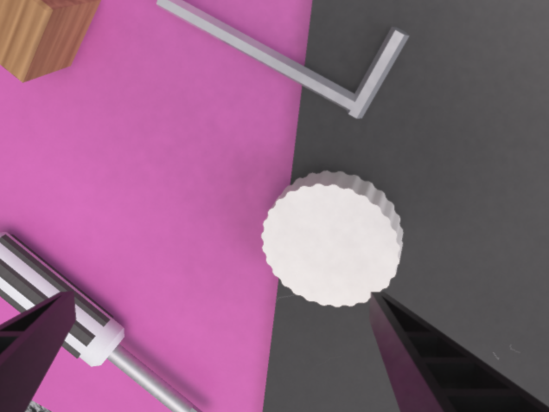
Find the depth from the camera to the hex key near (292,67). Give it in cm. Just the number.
18
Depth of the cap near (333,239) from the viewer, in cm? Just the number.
19
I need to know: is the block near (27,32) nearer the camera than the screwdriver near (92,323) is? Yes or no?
yes
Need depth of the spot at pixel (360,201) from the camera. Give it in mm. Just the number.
184
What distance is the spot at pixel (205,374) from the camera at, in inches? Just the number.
10
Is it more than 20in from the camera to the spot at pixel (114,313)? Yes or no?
no
